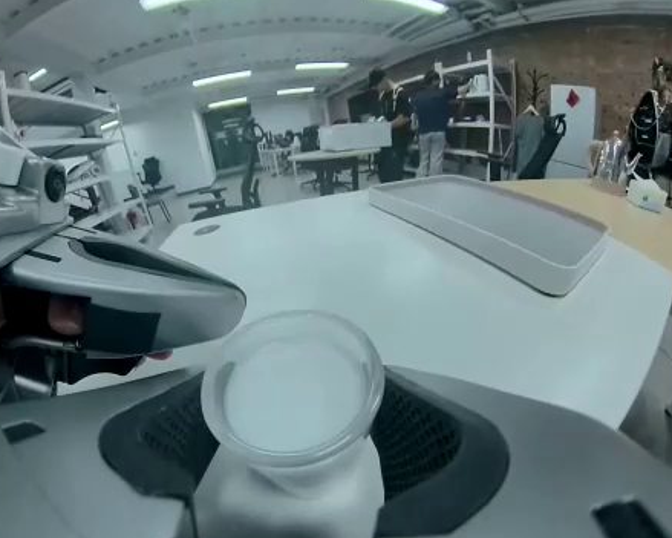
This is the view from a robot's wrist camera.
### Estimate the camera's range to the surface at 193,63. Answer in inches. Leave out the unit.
114.6

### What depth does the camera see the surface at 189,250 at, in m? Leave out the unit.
0.342

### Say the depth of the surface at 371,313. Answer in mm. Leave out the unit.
210

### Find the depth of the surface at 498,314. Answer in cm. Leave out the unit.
19.2

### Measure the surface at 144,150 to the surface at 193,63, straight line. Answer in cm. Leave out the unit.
306.7

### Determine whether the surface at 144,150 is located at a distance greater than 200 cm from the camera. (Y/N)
Y

